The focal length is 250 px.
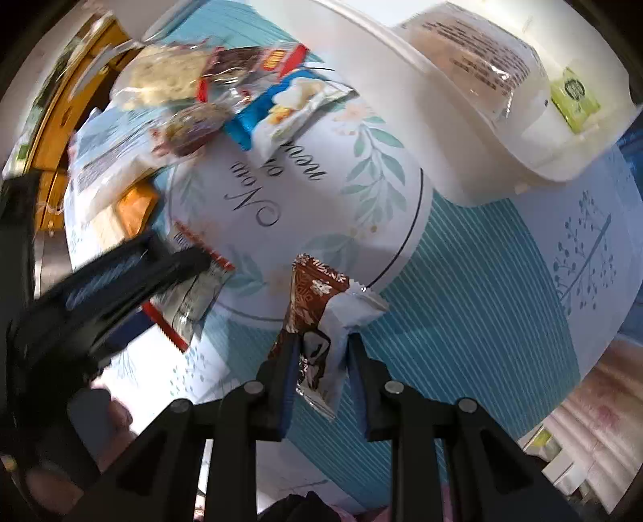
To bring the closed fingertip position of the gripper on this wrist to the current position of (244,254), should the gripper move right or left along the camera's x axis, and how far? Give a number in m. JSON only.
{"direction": "left", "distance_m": 0.049}

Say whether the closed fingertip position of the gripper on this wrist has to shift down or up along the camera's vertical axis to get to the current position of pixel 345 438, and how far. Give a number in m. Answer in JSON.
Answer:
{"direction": "down", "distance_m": 0.073}

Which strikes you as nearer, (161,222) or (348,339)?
(348,339)

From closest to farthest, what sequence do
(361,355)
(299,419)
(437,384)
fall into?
(361,355) < (437,384) < (299,419)

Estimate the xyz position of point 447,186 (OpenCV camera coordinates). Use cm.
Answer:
(6.8, -4.9, 11.4)

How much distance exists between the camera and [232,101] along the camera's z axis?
141 mm

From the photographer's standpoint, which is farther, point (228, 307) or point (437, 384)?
point (228, 307)

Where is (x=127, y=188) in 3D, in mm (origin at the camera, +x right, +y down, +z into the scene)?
(-169, -76, 154)

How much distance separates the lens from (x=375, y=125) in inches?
4.76

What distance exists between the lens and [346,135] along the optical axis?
0.412 ft

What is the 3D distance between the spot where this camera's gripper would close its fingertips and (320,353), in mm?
17

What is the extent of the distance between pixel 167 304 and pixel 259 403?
114mm

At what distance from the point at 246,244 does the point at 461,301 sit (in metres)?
0.129

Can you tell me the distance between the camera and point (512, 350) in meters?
0.111

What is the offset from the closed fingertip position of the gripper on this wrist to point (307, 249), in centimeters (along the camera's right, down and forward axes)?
(-0.9, -5.1, 0.7)

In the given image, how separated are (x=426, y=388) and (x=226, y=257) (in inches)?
5.81

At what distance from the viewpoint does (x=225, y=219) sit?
0.484ft

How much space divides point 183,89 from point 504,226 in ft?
0.848

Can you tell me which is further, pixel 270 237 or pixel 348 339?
pixel 270 237

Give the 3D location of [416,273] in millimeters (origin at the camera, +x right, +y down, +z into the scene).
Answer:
(49, -2, 123)

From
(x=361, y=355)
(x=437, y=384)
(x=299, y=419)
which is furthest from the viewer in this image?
(x=299, y=419)

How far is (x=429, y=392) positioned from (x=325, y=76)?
212 mm

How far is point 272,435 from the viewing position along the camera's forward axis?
64 millimetres

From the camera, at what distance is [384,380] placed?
84 millimetres

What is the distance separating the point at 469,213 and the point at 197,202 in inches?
6.81

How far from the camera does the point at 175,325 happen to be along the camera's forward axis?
14.5 cm

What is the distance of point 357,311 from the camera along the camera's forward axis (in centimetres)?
10.7
